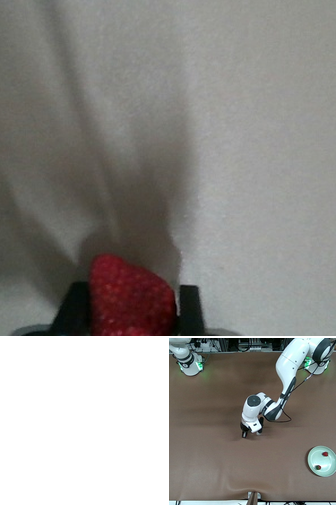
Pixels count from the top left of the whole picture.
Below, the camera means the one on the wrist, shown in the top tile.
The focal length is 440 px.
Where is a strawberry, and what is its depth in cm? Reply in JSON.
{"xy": [132, 311], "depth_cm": 14.0}
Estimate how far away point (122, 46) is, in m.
0.131
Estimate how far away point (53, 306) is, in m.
0.154
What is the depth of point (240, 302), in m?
0.174
